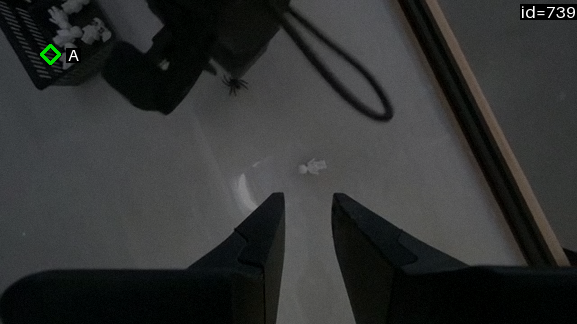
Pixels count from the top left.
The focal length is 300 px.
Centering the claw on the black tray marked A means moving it 316 mm to the left and 54 mm up.
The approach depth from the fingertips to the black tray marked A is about 306 mm.
